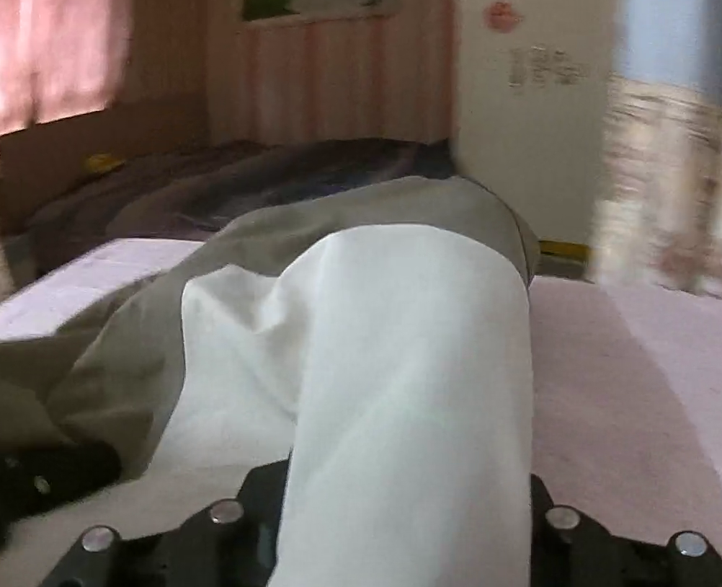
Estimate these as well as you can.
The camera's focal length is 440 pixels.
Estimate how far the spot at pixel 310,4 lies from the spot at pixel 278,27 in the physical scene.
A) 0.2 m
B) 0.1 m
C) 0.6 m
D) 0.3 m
D
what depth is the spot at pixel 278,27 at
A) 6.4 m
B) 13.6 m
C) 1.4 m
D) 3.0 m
D
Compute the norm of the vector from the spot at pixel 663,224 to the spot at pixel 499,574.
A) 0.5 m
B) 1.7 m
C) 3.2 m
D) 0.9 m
A
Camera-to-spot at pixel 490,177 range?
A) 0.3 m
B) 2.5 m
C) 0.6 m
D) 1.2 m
B
